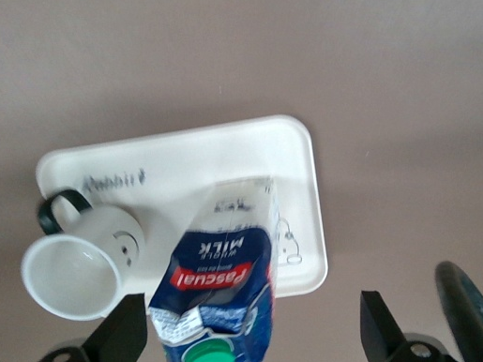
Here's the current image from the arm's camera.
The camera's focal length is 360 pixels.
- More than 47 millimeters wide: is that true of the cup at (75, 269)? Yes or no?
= Yes.
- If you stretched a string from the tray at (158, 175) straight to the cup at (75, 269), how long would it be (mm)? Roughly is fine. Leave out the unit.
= 128
